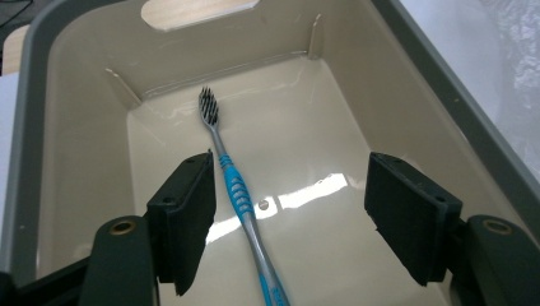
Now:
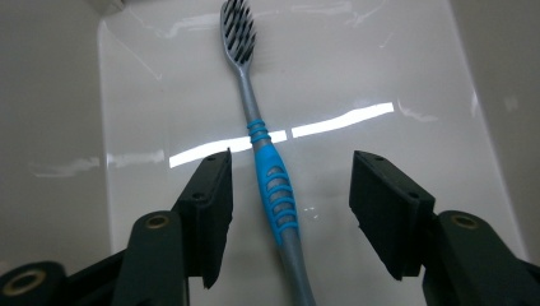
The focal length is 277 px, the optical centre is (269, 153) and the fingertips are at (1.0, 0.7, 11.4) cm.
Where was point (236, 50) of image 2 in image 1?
[208, 117]
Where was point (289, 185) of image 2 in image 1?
[245, 187]
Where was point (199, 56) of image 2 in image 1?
[188, 126]
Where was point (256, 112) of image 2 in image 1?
[224, 151]
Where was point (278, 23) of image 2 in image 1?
[233, 101]
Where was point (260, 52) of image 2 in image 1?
[224, 118]
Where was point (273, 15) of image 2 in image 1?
[230, 97]
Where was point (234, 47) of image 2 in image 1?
[207, 116]
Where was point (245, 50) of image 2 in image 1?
[213, 116]
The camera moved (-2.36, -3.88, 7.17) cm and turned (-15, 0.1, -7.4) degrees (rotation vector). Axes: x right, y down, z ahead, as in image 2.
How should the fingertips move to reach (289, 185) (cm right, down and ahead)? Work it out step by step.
In image 1: (245, 187)
Lens distortion: small
Without the rotation = (245, 187) rotated by (15, -0.1, 7.4) degrees = (245, 111)
Parallax in y = 111 - 185 = -74 px
Pixels from centre = 111 - 153 = -42 px
Depth = (focal length * move down - pixels from centre * move ahead) / parallax = (277 * (-3.88) - (-42) * 7.17) / (-74) = (-1074.76 - (-301.14)) / (-74) = -773.62 / (-74) = 10.5 cm
Right of the camera = (x - centre x) * depth / focal length = (289 - 269) * 10.5 / 277 = 0.8 cm
Down from the camera = (y - centre y) * depth / focal length = (185 - 153) * 10.5 / 277 = 1.2 cm
Offset = (right, down, depth) - fingertips = (0.8, 1.2, 10.5) - (1.0, 0.7, 11.4) = (-0.2, 0.5, -0.9) cm
Between the fingers? yes
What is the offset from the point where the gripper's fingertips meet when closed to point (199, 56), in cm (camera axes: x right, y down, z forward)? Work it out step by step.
In image 1: (188, 126)
Lens distortion: small
Without the rotation = (188, 126) rotated by (15, -0.1, 7.4) degrees = (191, 38)
Parallax in y = 38 - 56 = -18 px
Pixels from centre = 38 - 153 = -115 px
Depth = (focal length * move down - pixels from centre * move ahead) / parallax = (277 * (-3.88) - (-115) * 7.17) / (-18) = (-1074.76 - (-824.55)) / (-18) = -250.21 / (-18) = 13.9 cm
Right of the camera = (x - centre x) * depth / focal length = (199 - 269) * 13.9 / 277 = -3.5 cm
Down from the camera = (y - centre y) * depth / focal length = (56 - 153) * 13.9 / 277 = -4.9 cm
Offset = (right, down, depth) - fingertips = (-3.5, -4.9, 13.9) - (1.0, 0.7, 11.4) = (-4.5, -5.6, 2.5) cm
Between the fingers? no
